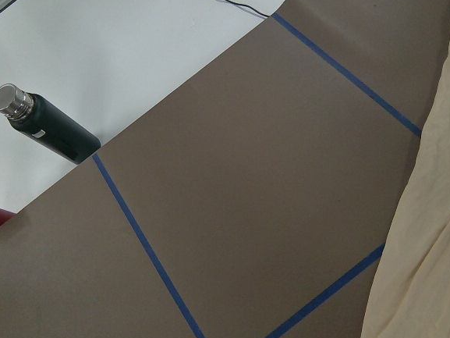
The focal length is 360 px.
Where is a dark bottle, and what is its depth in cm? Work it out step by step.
Position in the image: (29, 112)
Endpoints: (34, 139), (55, 107)
Apparent size = √((55 − 34)² + (139 − 107)²) = 38 px
True size ≈ 6.7 cm
Depth = focal length × true size / apparent size = 360 × 6.7 / 38 = 63.5 cm
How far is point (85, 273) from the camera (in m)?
0.559
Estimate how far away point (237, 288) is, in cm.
49.0
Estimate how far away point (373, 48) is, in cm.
56.4
